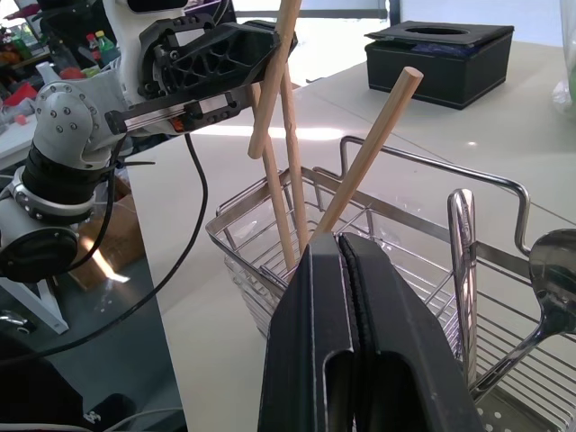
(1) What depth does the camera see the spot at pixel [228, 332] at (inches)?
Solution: 12.8
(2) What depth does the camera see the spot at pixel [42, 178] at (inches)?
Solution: 11.1
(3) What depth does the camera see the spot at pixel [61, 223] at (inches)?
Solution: 11.9
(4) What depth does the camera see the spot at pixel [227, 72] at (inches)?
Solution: 6.6
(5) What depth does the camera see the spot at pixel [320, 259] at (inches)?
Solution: 3.0
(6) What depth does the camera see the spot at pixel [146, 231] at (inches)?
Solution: 18.8
